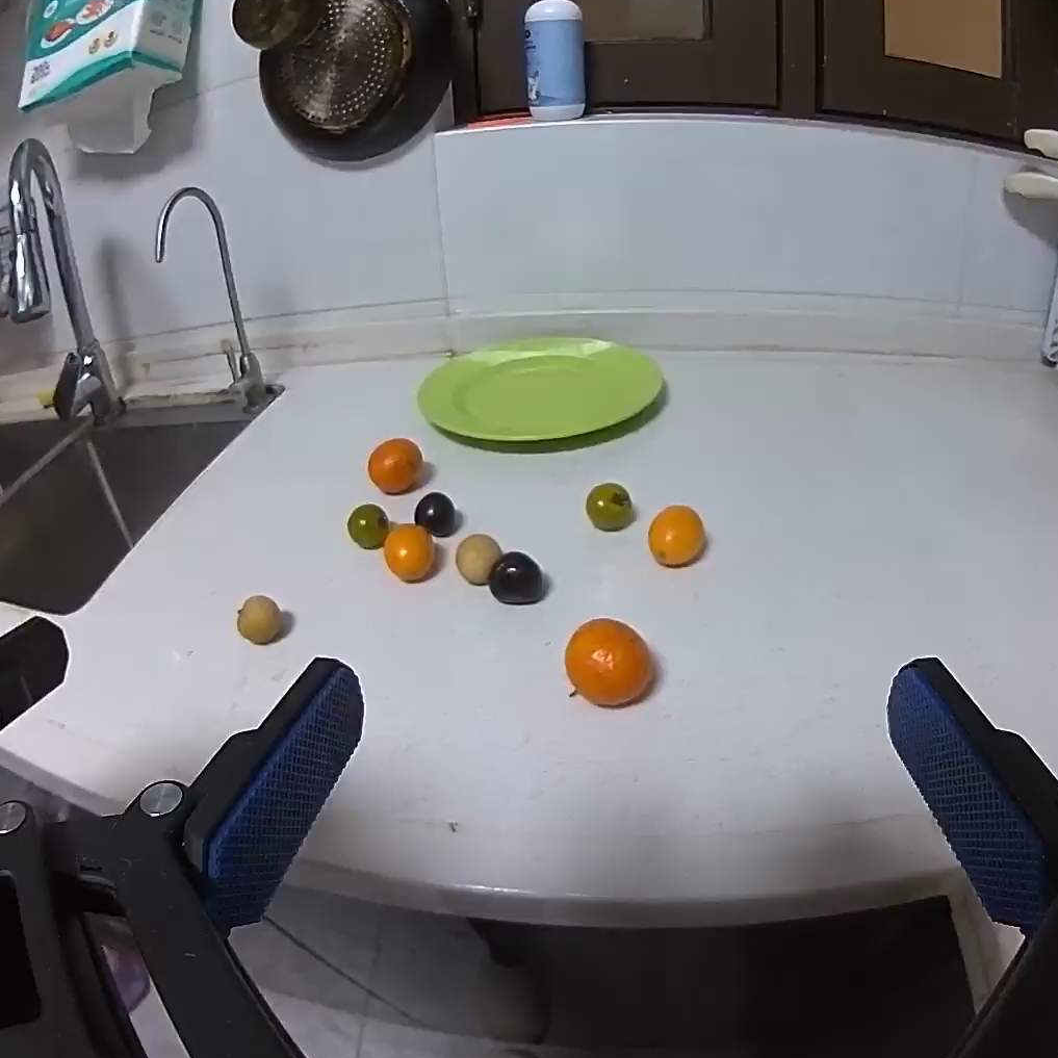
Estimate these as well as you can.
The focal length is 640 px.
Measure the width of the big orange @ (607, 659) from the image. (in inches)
1.5in.
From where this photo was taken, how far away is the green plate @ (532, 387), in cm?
58.7cm.
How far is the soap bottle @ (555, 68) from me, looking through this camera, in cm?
54.2cm.
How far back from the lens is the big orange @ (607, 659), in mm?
272mm.
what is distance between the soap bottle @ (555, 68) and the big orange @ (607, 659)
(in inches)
21.8in.
